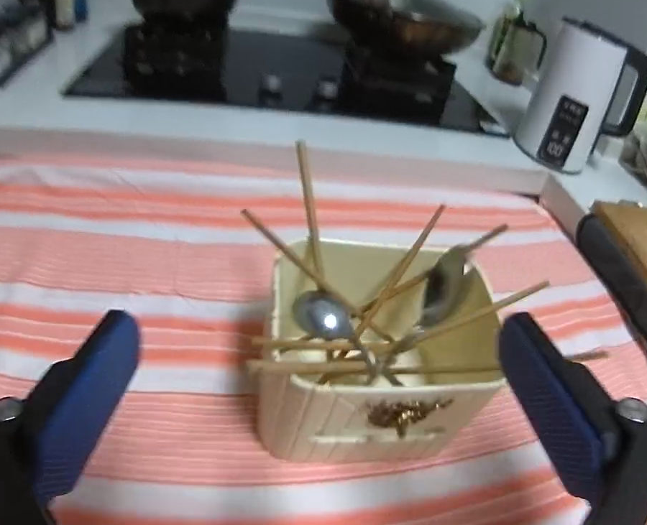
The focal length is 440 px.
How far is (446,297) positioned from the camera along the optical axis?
332 mm

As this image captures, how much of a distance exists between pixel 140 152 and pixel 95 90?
6.43 inches

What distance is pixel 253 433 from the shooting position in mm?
334

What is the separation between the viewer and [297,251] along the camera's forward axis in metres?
0.331

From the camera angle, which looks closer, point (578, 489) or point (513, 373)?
point (578, 489)

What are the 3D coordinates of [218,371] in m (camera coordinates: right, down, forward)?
(-0.089, 0.096, 0.369)

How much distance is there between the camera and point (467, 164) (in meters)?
0.620

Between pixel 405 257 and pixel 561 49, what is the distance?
50.1 cm

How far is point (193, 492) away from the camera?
0.288m

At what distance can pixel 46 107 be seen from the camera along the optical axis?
0.525 meters

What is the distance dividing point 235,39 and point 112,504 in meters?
0.873

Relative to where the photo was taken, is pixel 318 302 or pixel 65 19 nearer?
pixel 318 302

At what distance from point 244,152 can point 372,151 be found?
0.174 metres

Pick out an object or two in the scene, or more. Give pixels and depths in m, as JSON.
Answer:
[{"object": "holder", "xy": [386, 416], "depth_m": 0.266}, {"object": "crossed chopsticks", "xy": [393, 290], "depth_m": 0.347}, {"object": "striped table", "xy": [153, 523], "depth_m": 0.262}]

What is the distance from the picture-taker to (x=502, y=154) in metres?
0.667

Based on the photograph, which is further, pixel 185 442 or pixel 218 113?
pixel 218 113

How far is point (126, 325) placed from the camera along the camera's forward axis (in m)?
0.106

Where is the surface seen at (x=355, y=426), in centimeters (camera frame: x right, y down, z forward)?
(2.1, 10.9, 27.8)
